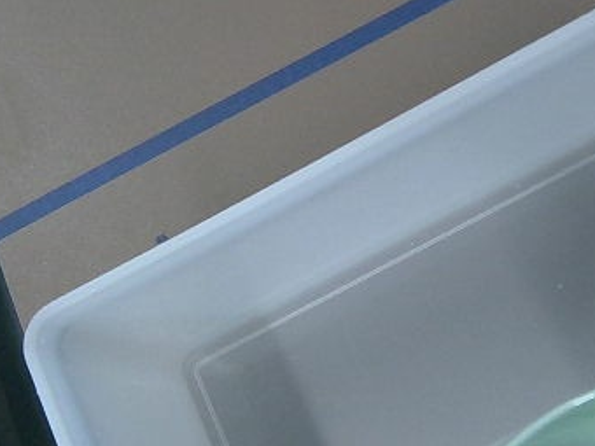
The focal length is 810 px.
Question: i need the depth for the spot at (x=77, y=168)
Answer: 39.9 cm.

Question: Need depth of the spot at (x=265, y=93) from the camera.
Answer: 38.4 cm.

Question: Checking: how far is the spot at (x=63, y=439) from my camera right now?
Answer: 25.5 cm.

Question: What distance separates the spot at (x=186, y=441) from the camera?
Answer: 33.0 cm.

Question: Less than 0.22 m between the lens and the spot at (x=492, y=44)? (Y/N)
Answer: N.

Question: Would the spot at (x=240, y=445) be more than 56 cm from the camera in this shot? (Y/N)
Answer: N.

